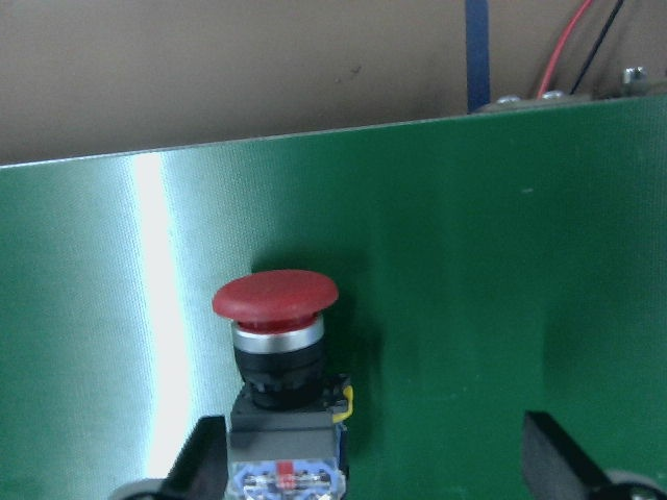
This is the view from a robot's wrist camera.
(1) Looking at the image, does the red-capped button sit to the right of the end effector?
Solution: no
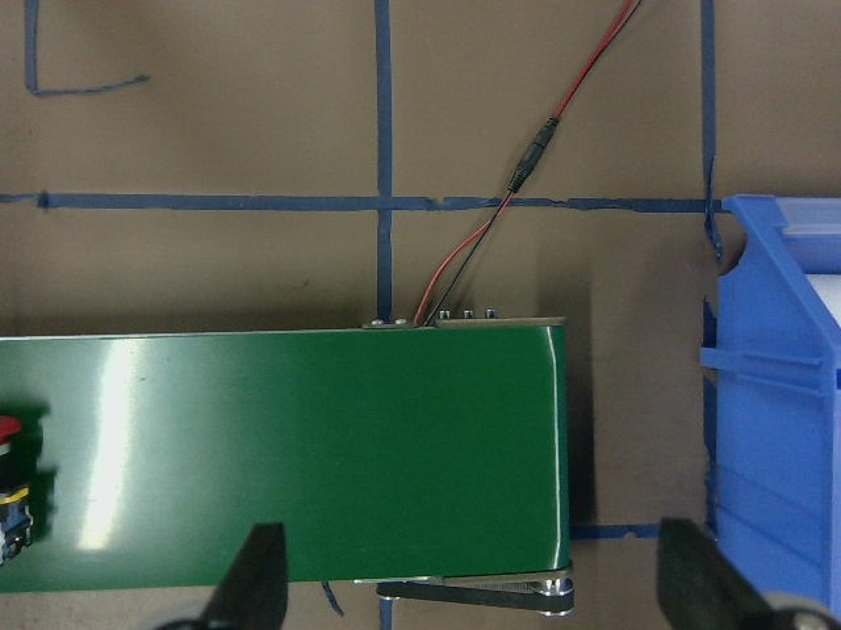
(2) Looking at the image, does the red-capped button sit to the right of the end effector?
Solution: no
